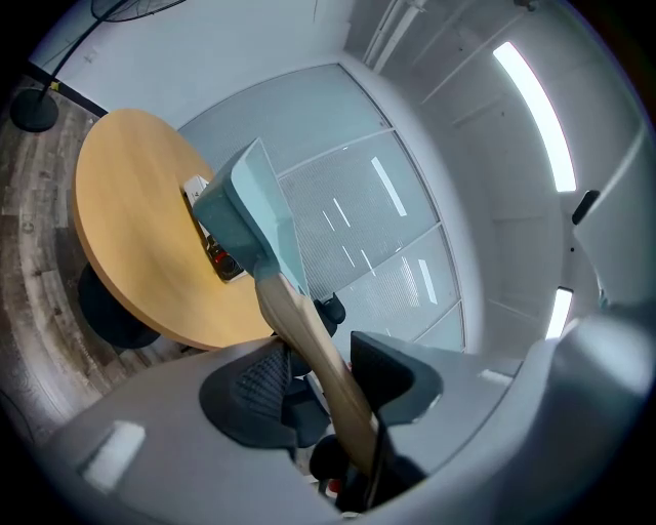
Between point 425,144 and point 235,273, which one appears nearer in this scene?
point 235,273

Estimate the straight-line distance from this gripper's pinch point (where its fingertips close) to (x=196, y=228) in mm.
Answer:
486

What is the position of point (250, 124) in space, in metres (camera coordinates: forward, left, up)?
(1.017, 0.675, 1.208)

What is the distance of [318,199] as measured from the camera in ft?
4.00

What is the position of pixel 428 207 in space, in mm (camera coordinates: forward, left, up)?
(1412, -1075, 563)

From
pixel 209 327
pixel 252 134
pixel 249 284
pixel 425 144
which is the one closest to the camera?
pixel 209 327

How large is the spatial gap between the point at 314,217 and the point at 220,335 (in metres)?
1.09

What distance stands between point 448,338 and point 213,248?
8.923 ft

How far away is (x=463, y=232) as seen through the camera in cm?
155.6

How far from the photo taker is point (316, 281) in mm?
1294

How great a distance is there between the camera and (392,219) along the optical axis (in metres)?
1.34

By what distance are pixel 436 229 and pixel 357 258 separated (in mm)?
981

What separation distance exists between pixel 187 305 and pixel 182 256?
0.12 m

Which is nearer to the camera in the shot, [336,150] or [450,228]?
[336,150]

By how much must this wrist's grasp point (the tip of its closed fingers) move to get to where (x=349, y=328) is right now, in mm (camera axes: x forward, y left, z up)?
(1298, -204, -599)

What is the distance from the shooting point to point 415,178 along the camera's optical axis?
4.436ft

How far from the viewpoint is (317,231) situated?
1.25m

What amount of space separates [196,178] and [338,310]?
119.1cm

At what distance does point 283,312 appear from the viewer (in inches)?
3.45

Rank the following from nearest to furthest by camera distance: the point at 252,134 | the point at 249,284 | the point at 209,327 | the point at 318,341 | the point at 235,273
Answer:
the point at 318,341
the point at 209,327
the point at 235,273
the point at 249,284
the point at 252,134

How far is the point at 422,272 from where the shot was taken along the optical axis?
1.48 metres

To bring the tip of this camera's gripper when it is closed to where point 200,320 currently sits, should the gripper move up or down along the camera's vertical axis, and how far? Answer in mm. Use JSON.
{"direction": "down", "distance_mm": 63}

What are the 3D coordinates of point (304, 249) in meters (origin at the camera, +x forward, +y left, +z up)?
(1.248, 0.180, 0.092)

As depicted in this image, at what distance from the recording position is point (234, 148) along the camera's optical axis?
1030 millimetres

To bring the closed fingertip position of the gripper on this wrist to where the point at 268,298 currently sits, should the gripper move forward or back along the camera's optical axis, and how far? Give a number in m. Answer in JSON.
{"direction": "back", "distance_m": 0.021}

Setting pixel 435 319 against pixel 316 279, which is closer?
pixel 316 279

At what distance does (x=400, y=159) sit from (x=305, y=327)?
177.3 centimetres
